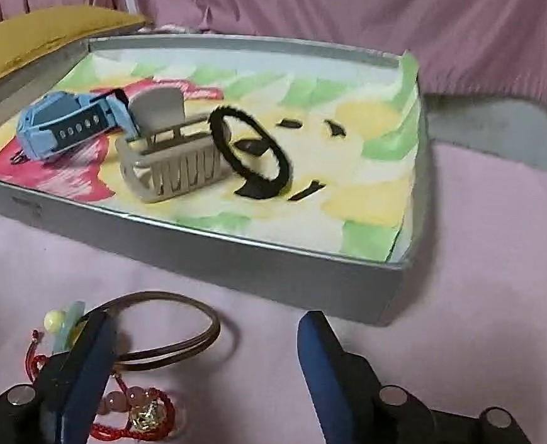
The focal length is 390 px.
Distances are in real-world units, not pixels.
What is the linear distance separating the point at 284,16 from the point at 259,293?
125.0 cm

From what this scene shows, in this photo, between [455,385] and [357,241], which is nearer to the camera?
[455,385]

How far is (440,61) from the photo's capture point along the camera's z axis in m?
1.09

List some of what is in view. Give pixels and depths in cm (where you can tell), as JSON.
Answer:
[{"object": "brown hair band", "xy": [194, 319]}, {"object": "red beaded bracelet", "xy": [136, 417]}, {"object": "black hair tie", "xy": [251, 160]}, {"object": "blue watch", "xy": [69, 130], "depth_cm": 20.3}, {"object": "grey tray", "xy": [189, 239], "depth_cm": 14.4}]

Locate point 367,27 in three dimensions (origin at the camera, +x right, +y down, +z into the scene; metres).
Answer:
(0.324, -0.616, 1.111)

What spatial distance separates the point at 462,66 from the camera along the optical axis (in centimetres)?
106.2

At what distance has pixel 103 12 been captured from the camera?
2.468 feet

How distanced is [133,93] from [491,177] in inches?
11.49

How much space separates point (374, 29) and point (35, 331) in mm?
1252

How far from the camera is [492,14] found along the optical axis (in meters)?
0.91

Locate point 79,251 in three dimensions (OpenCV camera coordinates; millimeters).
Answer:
(-98, 15, 179)

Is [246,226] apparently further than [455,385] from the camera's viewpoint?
Yes

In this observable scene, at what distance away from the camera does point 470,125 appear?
121.8 cm

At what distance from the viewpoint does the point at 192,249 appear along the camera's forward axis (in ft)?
0.49

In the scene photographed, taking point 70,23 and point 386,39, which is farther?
point 386,39

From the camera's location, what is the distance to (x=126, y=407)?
12.4 cm

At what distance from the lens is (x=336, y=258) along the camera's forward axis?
0.13 meters

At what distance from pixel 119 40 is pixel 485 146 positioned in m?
1.30
